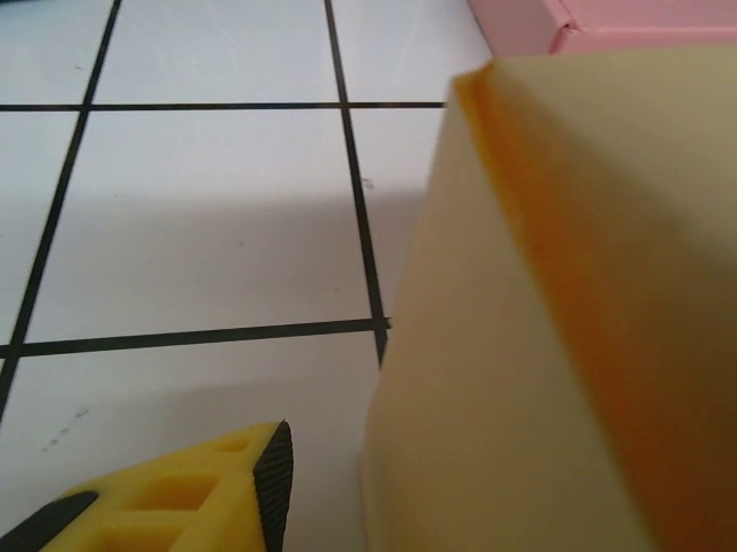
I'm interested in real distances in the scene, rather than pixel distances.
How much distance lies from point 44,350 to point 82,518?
8.3cm

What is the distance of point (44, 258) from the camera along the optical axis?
0.137m

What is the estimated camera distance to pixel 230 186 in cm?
15.9

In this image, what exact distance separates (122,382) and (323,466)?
57 millimetres

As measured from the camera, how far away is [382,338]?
134mm

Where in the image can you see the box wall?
(553, 345)

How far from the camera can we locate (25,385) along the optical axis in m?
0.117

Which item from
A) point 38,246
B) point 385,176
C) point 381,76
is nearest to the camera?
point 38,246

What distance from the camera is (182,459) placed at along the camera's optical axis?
0.243 feet

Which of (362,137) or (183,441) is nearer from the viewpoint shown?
(183,441)

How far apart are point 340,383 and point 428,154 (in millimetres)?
98

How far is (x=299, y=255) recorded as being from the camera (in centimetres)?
14.6

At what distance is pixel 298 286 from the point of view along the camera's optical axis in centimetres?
14.0

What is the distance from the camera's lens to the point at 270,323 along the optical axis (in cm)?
13.3

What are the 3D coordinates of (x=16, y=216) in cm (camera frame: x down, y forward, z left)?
(-2.0, 14.4, 11.2)

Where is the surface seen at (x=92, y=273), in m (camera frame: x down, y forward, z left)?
(-0.002, 0.136, 0.082)
